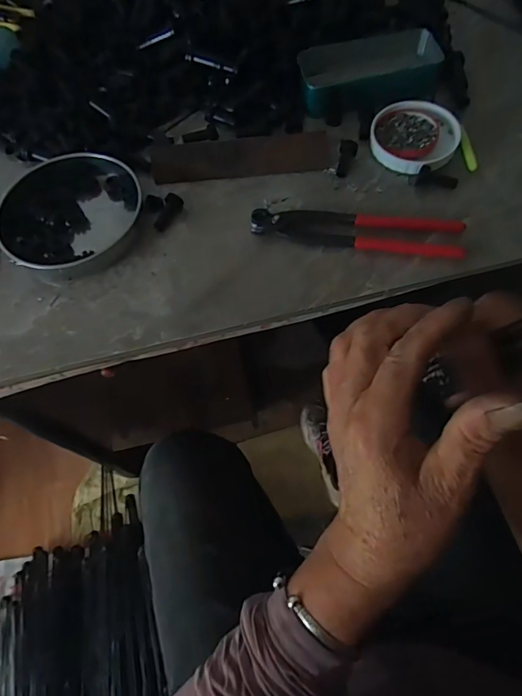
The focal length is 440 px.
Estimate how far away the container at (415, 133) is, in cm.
47.2
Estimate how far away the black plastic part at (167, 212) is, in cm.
43.7
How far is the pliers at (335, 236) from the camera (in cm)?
41.5
